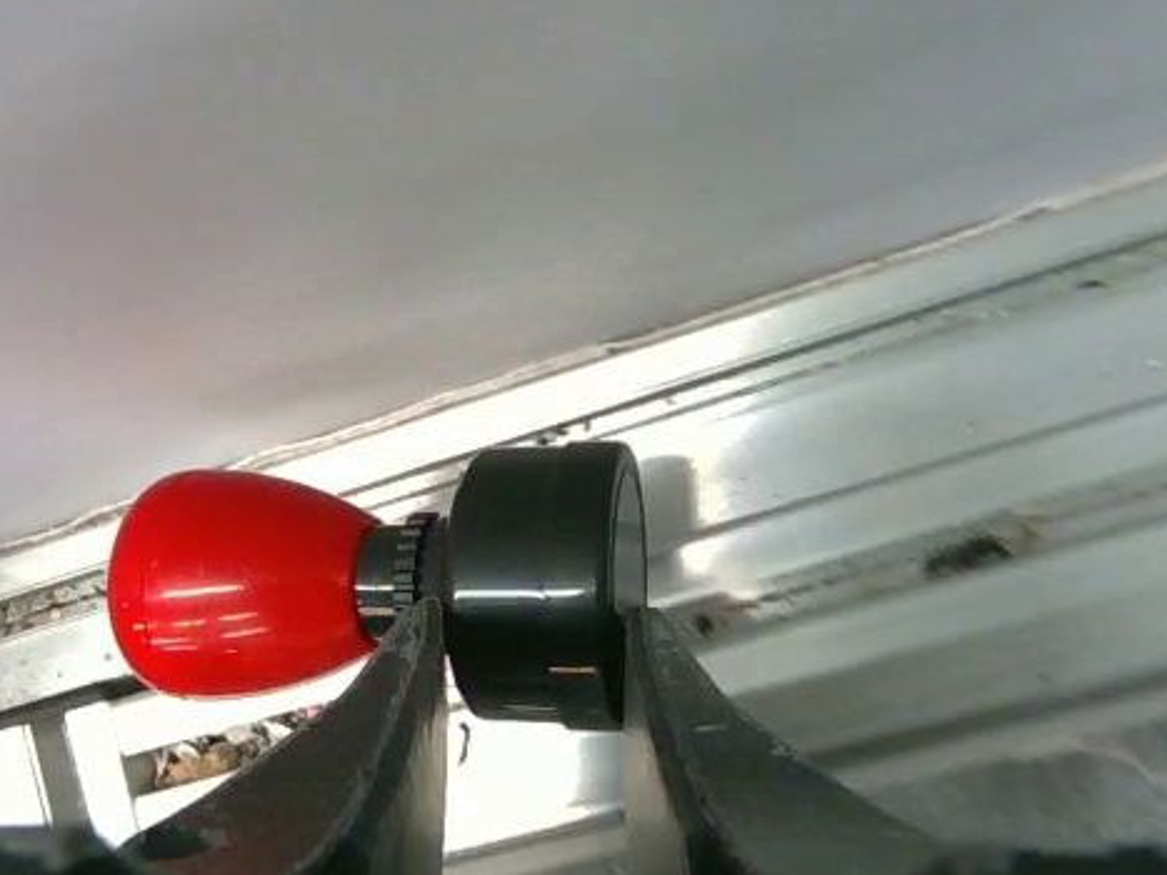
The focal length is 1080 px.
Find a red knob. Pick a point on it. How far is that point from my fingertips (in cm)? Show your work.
Where the fingertips would meet: at (540, 636), depth ~ 14.9 cm
Red knob: at (238, 546), depth ~ 15.5 cm
Forward = object depth - fingertip depth = 15.5 - 14.9 = 0.6 cm
Right of the fingertips ~ -4.3 cm
Down from the fingertips ~ -1.2 cm
Distance = sqrt(forward**2 + right**2 + down**2) = sqrt(0.6**2 + (-4.3)**2 + (-1.2)**2) = 4.5 cm
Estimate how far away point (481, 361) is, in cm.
19.7
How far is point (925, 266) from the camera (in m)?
0.204
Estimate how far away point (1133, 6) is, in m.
0.129
